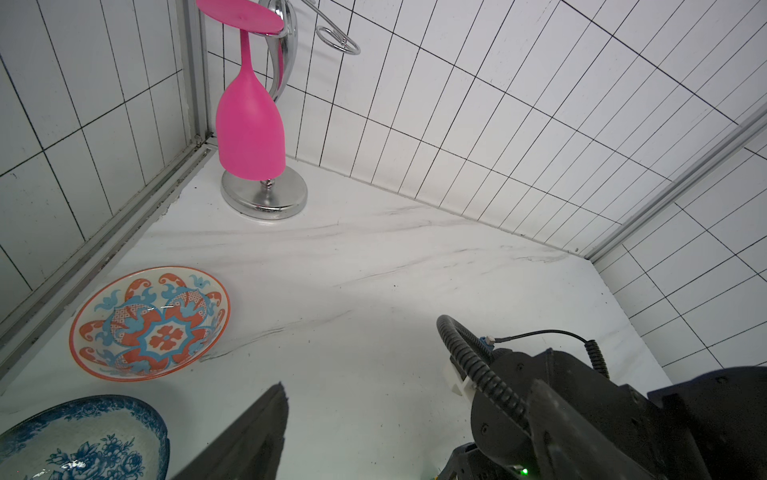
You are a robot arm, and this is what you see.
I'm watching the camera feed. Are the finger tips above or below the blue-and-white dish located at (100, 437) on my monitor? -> above
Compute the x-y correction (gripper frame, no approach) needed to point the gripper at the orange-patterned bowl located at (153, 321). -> 27.8 centimeters to the left, 12.6 centimeters down
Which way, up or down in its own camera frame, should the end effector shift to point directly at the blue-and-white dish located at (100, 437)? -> down
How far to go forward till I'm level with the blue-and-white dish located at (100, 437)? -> 7.4 centimeters
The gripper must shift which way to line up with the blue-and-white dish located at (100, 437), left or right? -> left
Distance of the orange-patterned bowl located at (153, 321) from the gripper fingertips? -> 35.1 centimeters
